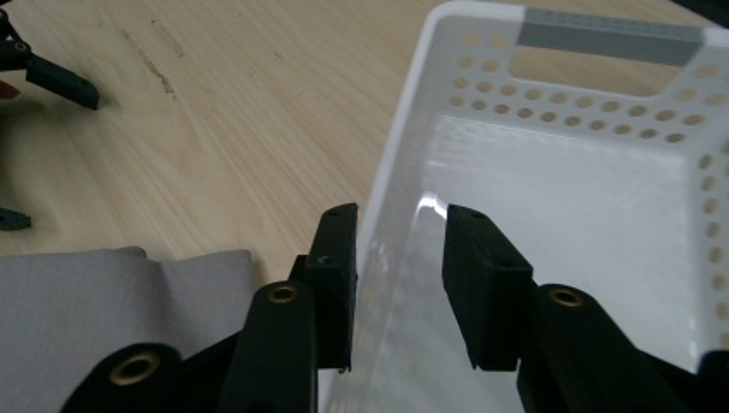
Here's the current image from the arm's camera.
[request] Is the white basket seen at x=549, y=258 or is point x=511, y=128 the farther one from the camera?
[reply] point x=511, y=128
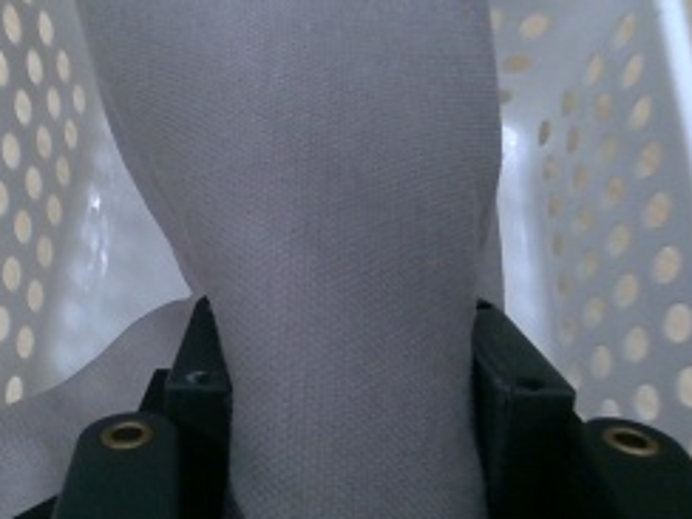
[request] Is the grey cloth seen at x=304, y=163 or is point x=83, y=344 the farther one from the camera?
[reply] point x=83, y=344
